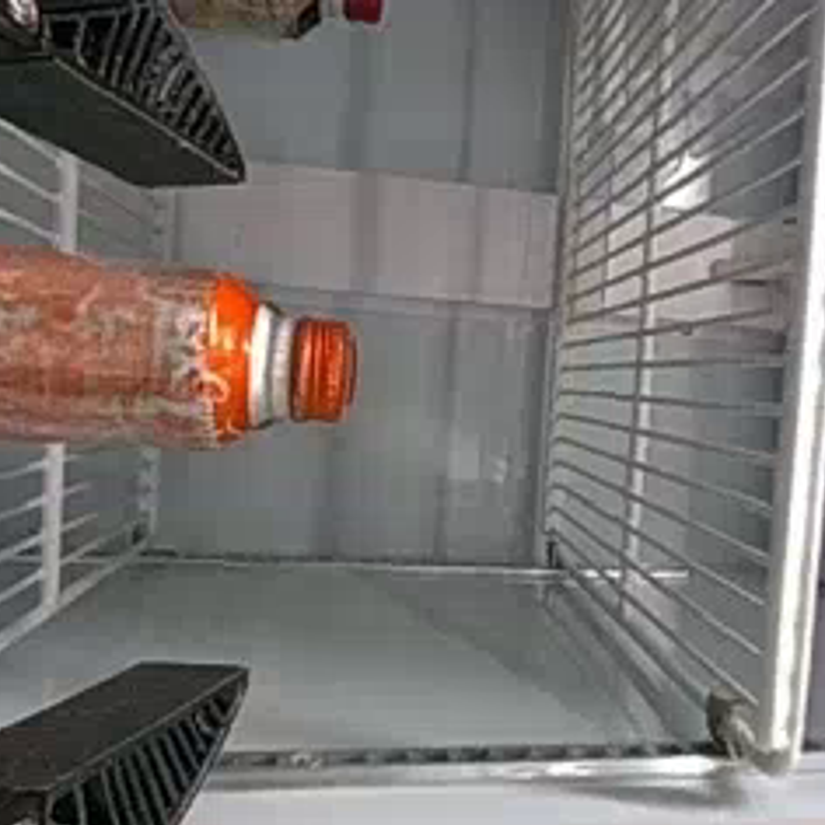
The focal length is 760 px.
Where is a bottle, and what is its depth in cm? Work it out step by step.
Position in the image: (61, 347)
Opposite edges: (124, 437), (131, 266)
Span in pixels = sqrt((131 - 124)^2 + (437 - 266)^2) = 171 px
Physical span ≈ 5.6 cm
Distance = focal length * physical span / span in pixels = 760 * 5.6 / 171 = 24.9 cm
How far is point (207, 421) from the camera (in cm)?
25.2
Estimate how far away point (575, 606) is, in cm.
47.4
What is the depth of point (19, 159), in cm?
48.9
